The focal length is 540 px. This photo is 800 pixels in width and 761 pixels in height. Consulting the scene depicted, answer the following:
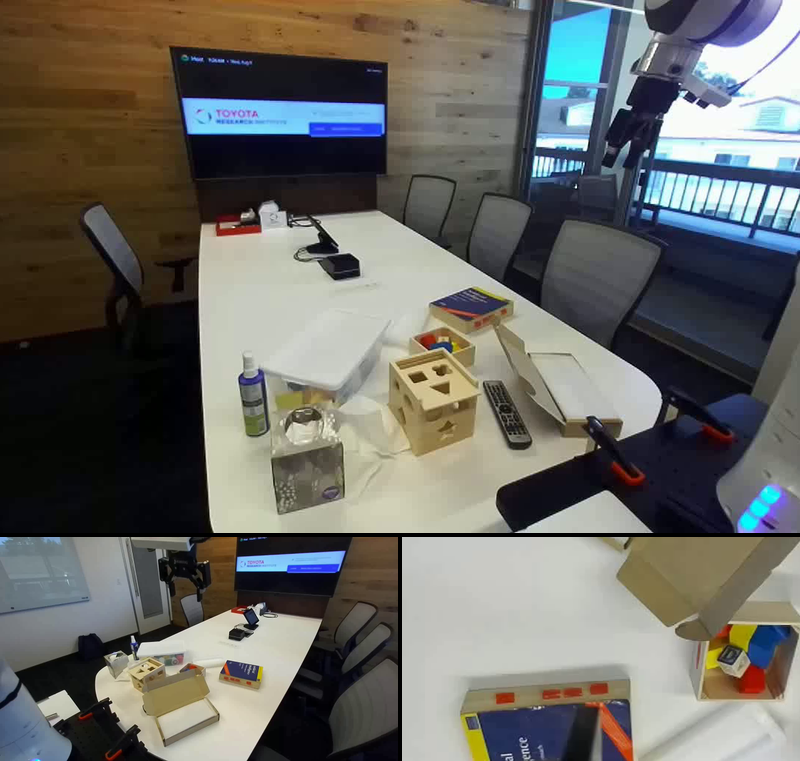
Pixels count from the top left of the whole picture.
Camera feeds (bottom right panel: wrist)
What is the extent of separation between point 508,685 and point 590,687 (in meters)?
0.12

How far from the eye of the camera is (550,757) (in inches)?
32.98

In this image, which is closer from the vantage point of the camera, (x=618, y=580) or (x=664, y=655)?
(x=618, y=580)

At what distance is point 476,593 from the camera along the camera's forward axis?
28.74 inches

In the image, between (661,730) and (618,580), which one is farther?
(661,730)

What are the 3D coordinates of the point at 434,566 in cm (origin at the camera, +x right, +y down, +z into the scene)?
(-21.0, -10.3, 71.1)

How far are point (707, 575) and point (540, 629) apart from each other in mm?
257

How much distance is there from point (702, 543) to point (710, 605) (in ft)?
0.23

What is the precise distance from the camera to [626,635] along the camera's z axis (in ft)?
2.53

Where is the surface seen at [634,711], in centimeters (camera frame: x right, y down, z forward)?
(5.3, 9.9, 84.9)

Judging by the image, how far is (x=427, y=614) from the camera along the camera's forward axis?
74.5 centimetres

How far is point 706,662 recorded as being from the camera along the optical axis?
76.8 centimetres

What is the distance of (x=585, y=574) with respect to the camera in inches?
28.27

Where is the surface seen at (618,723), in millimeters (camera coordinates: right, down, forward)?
(27, 111, 803)

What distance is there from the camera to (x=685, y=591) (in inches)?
25.02

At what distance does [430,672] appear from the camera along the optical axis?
2.605 ft

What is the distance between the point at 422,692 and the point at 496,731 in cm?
12.0

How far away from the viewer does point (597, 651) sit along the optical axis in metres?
0.78

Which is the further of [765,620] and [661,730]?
[661,730]

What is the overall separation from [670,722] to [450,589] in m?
0.39

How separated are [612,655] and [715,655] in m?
0.15
